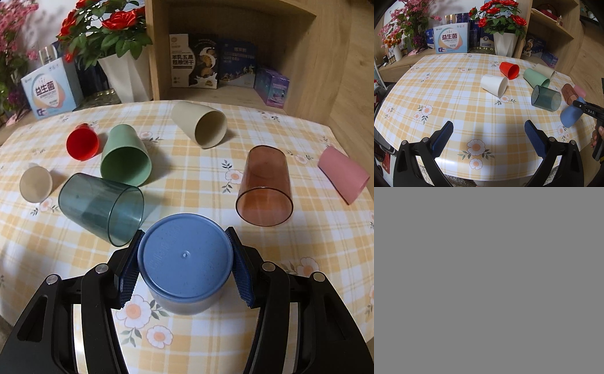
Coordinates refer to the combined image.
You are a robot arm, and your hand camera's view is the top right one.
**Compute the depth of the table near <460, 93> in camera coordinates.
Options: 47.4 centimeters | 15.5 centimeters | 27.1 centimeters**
27.1 centimeters

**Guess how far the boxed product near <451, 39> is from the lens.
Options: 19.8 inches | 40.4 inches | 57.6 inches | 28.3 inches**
19.8 inches

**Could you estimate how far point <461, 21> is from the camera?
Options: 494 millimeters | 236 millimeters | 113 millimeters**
494 millimeters

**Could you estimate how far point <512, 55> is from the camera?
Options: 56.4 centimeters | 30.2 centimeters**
56.4 centimeters

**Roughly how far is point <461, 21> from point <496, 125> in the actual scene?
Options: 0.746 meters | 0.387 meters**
0.746 meters

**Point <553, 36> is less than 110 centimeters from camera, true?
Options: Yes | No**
Yes

